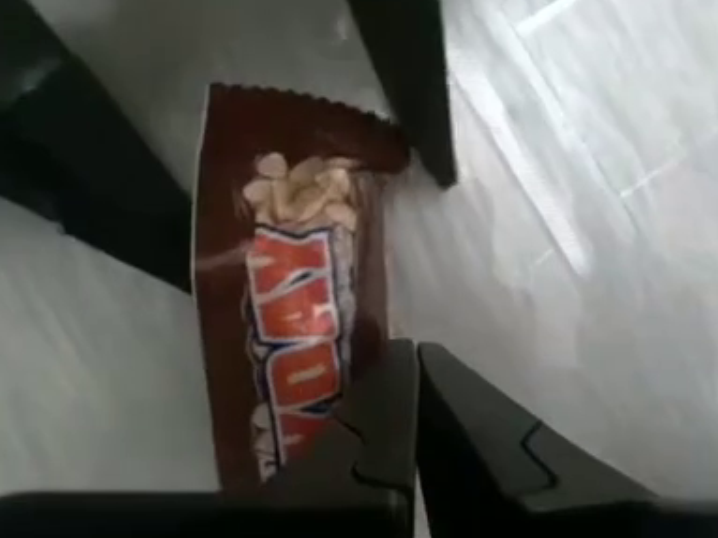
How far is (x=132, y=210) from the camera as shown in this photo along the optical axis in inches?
4.51

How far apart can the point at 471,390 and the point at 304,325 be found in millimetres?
38

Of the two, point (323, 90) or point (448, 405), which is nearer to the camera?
point (448, 405)

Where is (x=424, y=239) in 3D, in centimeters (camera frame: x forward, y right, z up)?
(11.8, 1.3, 0.6)

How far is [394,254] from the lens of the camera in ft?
0.386

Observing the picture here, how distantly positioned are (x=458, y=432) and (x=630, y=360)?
2.19 inches

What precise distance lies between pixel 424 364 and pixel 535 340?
33 millimetres

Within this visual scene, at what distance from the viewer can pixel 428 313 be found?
0.393 ft

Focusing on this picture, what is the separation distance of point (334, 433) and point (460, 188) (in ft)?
0.202

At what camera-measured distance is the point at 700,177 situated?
0.367ft

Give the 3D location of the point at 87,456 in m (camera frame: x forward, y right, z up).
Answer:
(0.127, -0.056, -0.039)

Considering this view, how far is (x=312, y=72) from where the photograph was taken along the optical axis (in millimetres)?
120

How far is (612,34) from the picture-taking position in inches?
4.43

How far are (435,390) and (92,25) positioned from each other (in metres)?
0.101

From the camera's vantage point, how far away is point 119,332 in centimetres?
12.5

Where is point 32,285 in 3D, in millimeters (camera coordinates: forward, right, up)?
(126, -67, -3)

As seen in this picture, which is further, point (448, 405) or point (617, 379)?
point (617, 379)

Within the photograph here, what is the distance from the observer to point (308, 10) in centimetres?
11.9

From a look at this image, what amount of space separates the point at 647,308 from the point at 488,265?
3.1cm

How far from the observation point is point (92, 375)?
4.96 inches
